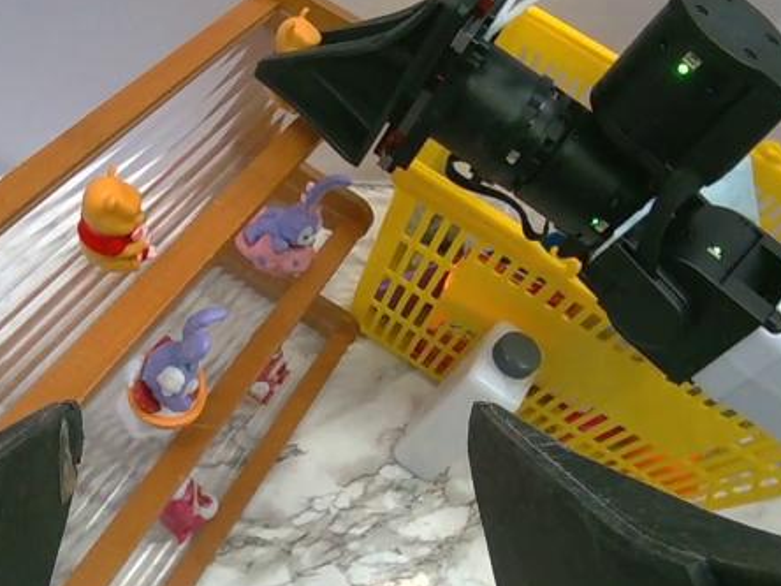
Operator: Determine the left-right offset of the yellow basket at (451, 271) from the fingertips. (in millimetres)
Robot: right: 130 millimetres
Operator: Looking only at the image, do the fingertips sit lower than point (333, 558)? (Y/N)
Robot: N
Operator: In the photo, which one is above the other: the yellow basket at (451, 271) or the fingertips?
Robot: the yellow basket at (451, 271)
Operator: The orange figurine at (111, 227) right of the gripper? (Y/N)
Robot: N
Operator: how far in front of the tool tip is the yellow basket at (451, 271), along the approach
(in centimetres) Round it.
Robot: 32 centimetres
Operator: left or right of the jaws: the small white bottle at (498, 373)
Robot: right
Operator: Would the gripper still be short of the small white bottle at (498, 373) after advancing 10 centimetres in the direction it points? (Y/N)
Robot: Y
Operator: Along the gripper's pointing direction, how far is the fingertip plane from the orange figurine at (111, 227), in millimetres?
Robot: 147 millimetres
